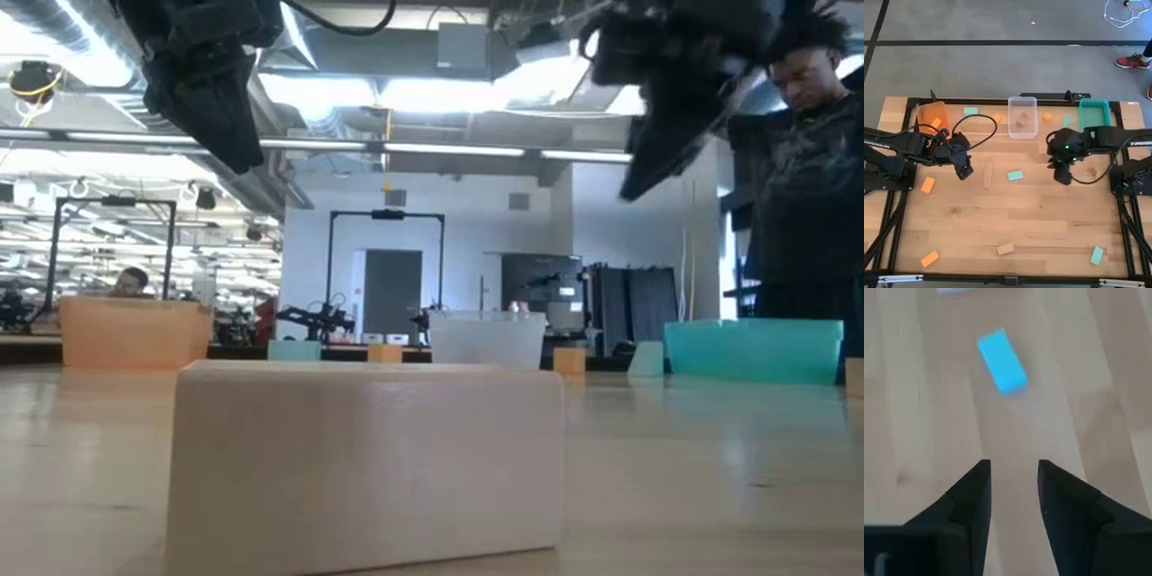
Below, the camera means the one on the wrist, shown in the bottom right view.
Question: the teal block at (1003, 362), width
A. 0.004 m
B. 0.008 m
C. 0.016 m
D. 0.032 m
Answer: D

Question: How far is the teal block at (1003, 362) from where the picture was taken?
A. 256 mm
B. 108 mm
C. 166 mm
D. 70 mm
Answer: A

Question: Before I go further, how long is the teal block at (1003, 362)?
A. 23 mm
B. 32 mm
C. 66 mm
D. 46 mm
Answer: C

